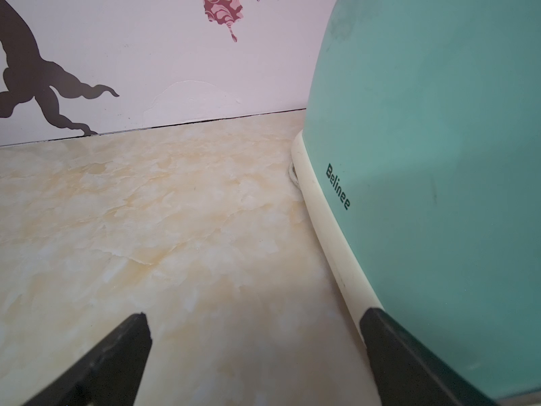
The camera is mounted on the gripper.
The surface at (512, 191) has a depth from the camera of 84mm.
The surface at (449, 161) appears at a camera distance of 103mm.
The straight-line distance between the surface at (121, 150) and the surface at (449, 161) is 415mm.
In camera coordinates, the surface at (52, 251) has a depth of 224mm.
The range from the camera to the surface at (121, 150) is 356mm.
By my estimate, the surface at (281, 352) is 167mm from the camera.
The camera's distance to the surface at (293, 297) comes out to 194mm.
